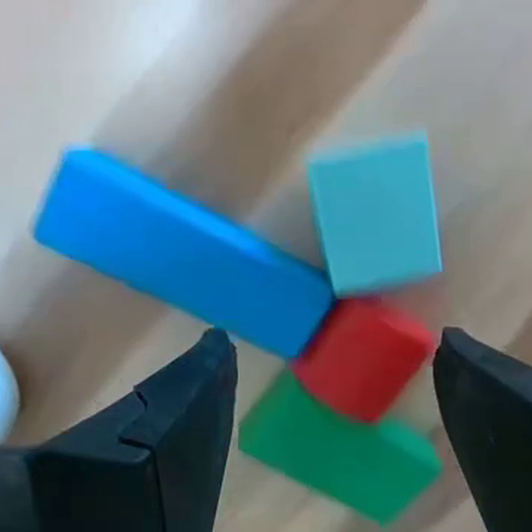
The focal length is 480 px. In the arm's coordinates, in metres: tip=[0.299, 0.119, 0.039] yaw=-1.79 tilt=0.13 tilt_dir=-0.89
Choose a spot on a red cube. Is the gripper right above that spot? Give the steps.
Red cube: pixel (368, 349)
Where the gripper would land: (320, 321)
Offset right in the picture ~ 0.013 m
Offset up in the picture ~ -0.008 m
Picture right, in the arm's axes = (cos(yaw), sin(yaw)) = (cos(-1.79), sin(-1.79)) = (-0.217, -0.976)
Picture up, in the arm's axes = (-sin(yaw), cos(yaw)) = (0.976, -0.217)
Move = offset right * picture right + offset up * picture up = 0.013 * (-0.217, -0.976) + (-0.008) * (0.976, -0.217) = (-0.011, -0.011) m
New position = tip + move = (0.299, 0.119) + (-0.011, -0.011) = (0.288, 0.108) m
Length of the move = sqrt((-0.011)**2 + (-0.011)**2) = 0.016 m
Lined up (within 0.02 m)? 0.016 < 0.02, so yes
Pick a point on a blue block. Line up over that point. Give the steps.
Blue block: pixel (116, 222)
Where the gripper would land: (320, 321)
Offset right in the picture ~ -0.051 m
Offset up in the picture ~ 0.028 m
Picture right, in the arm's axes = (cos(yaw), sin(yaw)) = (cos(-1.79), sin(-1.79)) = (-0.217, -0.976)
Picture up, in the arm's axes = (-sin(yaw), cos(yaw)) = (0.976, -0.217)
Move = offset right * picture right + offset up * picture up = -0.051 * (-0.217, -0.976) + 0.028 * (0.976, -0.217) = (0.038, 0.044) m
New position = tip + move = (0.299, 0.119) + (0.038, 0.044) = (0.337, 0.163) m
Length of the move = sqrt(0.038**2 + 0.044**2) = 0.058 m
Lined up before moving (within 0.02 m)? 0.058 >= 0.02, so no
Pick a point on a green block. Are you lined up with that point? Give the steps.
Green block: pixel (368, 464)
Where the gripper would land: (320, 321)
Offset right in the picture ~ 0.016 m
Offset up in the picture ~ -0.050 m
Picture right, in the arm's axes = (cos(yaw), sin(yaw)) = (cos(-1.79), sin(-1.79)) = (-0.217, -0.976)
Picture up, in the arm's axes = (-sin(yaw), cos(yaw)) = (0.976, -0.217)
Move = offset right * picture right + offset up * picture up = 0.016 * (-0.217, -0.976) + (-0.050) * (0.976, -0.217) = (-0.052, -0.005) m
New position = tip + move = (0.299, 0.119) + (-0.052, -0.005) = (0.247, 0.114) m
Length of the move = sqrt((-0.052)**2 + (-0.005)**2) = 0.052 m
Lined up (within 0.02 m)? 0.052 >= 0.02, so no
